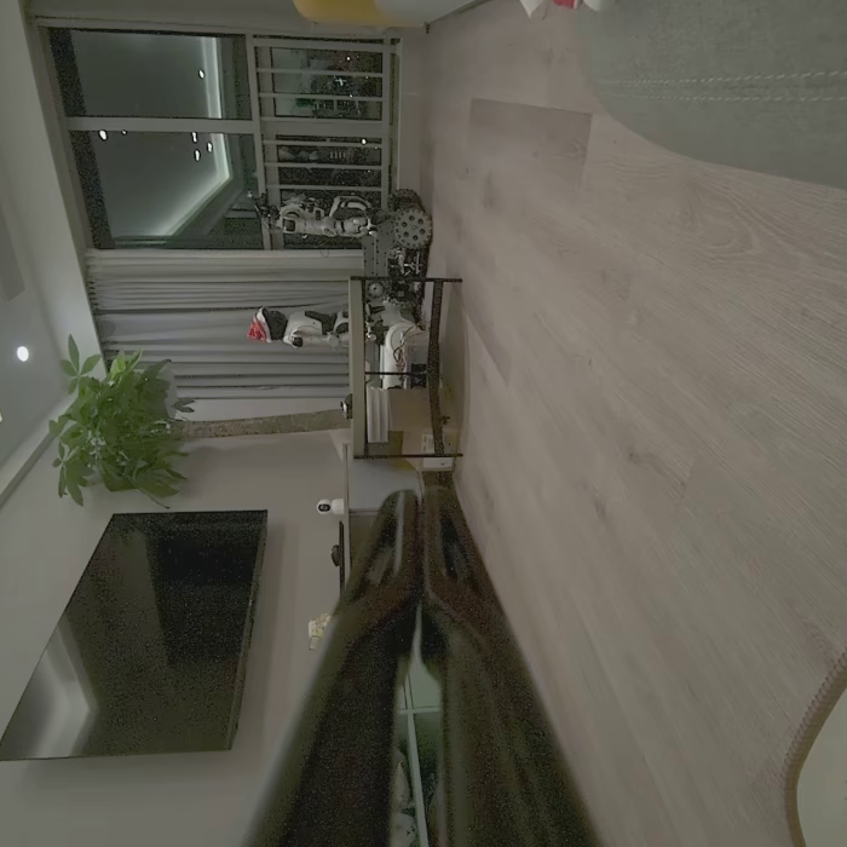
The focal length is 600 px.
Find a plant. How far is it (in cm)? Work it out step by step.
Position in the image: (120, 430)
Edges: (54, 419), (179, 430)
Size in the image = sqrt((179 - 54)**2 + (430 - 419)**2) = 125 px
Actual size ~ 77.1 cm
Depth = focal length * actual size / size in the image = 600 * 77.1 / 125 = 370.1 cm
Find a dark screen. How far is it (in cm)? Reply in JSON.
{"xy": [149, 629], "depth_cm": 250.4}
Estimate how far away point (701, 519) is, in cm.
86.2
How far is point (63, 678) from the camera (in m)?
2.354
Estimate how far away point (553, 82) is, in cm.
139.2
